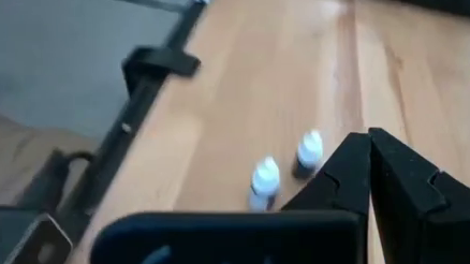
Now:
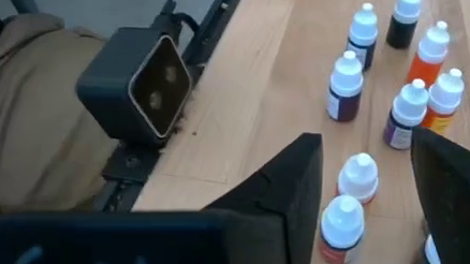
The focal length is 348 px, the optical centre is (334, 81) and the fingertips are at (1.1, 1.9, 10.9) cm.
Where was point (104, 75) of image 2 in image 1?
out of view
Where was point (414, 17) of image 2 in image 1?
[317, 152]
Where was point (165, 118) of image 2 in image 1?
out of view
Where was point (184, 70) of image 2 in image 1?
[65, 238]
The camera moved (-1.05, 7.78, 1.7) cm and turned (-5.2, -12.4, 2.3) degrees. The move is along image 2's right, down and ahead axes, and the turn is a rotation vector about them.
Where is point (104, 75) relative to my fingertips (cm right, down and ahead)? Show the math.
Match in image 1: out of view, so can't triangulate
Estimated depth ≈ 15.6 cm
Right of the camera = (x − centre x) × depth ÷ focal length = (104 − 334) × 15.6 ÷ 348 = -10.3 cm
Down from the camera = (y − centre y) × depth ÷ focal length = (75 − 81) × 15.6 ÷ 348 = -0.3 cm
From the fingertips = (right, down, depth) − fingertips = (-10.3, -0.3, 15.6) − (1.1, 1.9, 10.9) = (-11.4, -2.2, 4.7) cm
Between the fingers? no
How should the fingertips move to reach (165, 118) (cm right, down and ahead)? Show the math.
Match in image 1: out of view, so can't triangulate
Estimated depth ≈ 18.4 cm
Right of the camera = (x − centre x) × depth ÷ focal length = (165 − 334) × 18.4 ÷ 348 = -8.9 cm
Down from the camera = (y − centre y) × depth ÷ focal length = (118 − 81) × 18.4 ÷ 348 = 2.0 cm
From the fingertips = (right, down, depth) − fingertips = (-8.9, 2.0, 18.4) − (1.1, 1.9, 10.9) = (-10.0, 0.1, 7.5) cm
Between the fingers? no
